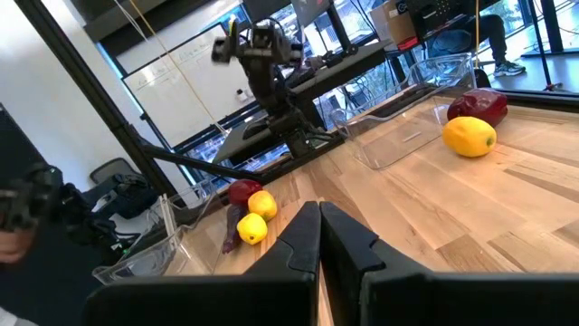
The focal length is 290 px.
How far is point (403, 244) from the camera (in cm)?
34.4
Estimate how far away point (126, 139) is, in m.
0.711
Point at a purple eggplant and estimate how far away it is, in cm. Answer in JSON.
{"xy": [238, 209], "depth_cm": 65.6}
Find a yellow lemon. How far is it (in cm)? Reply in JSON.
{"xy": [262, 205], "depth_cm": 57.4}
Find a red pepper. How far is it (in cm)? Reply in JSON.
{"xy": [481, 103], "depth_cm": 44.9}
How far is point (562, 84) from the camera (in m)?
2.053
